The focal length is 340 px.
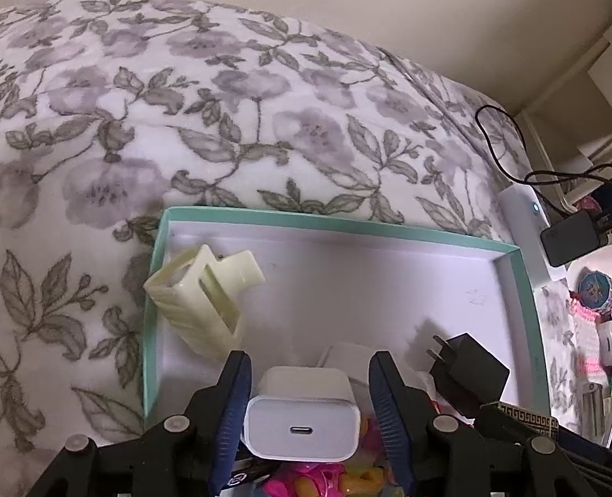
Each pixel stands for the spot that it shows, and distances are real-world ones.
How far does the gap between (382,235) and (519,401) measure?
7.79 inches

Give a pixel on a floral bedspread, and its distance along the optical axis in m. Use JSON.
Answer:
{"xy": [32, 171], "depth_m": 0.182}

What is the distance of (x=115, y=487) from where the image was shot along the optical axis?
58mm

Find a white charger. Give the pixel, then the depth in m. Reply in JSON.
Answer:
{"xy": [301, 425], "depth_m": 0.102}

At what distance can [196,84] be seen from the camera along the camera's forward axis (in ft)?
0.85

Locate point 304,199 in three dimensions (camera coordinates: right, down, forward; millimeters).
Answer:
(-1, -35, 245)

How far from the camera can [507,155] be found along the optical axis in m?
0.40

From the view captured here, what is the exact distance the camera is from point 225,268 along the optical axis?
16.8 cm

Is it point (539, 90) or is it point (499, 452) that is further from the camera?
point (539, 90)

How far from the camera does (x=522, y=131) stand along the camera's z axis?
1.627 feet

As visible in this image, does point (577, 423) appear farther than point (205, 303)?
Yes

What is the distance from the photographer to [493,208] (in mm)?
328

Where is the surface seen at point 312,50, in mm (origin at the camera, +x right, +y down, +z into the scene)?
(7, -223, 336)

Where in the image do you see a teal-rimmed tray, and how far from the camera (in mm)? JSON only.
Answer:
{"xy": [337, 220], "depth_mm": 212}

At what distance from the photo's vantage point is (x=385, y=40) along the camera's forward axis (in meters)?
0.41

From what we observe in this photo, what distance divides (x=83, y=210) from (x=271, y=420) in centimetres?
17.9

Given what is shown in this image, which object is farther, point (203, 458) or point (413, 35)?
point (413, 35)

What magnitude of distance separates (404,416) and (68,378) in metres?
0.17

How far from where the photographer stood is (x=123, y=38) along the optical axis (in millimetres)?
261

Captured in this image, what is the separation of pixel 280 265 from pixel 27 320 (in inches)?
6.49

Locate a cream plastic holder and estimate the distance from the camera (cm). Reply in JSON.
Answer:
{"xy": [204, 298], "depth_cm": 15.1}
